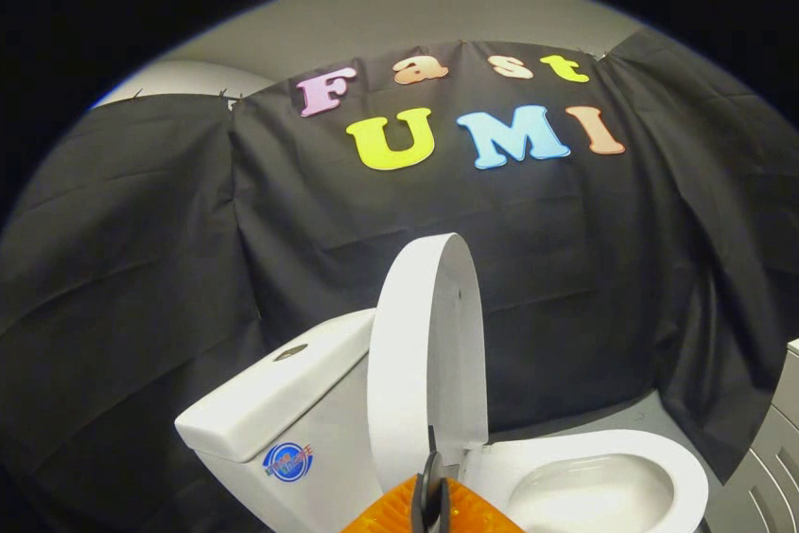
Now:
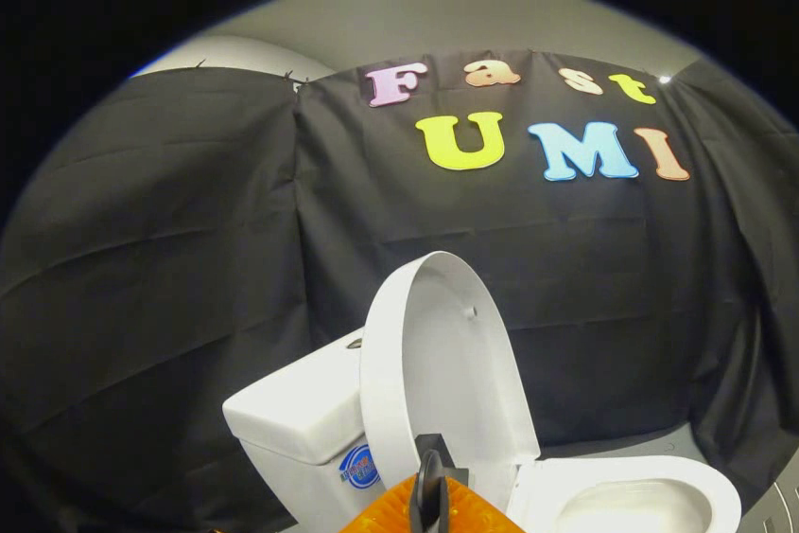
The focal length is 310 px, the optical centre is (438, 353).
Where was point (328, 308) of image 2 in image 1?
[282, 321]
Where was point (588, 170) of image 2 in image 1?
[519, 155]
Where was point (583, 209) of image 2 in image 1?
[517, 193]
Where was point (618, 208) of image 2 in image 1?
[553, 188]
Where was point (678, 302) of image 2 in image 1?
[626, 274]
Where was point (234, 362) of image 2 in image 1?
[197, 384]
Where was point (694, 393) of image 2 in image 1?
[657, 360]
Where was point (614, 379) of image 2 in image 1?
[569, 356]
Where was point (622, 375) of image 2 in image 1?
[578, 351]
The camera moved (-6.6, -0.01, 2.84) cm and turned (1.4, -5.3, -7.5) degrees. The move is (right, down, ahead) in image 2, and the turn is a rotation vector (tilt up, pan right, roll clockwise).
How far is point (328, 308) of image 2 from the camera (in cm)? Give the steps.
Same point in image 1: (282, 321)
Lens distortion: too large to triangulate
Depth ~ 105.1 cm
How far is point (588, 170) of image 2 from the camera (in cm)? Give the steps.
Same point in image 1: (519, 155)
Lens distortion: too large to triangulate
Depth ~ 85.5 cm
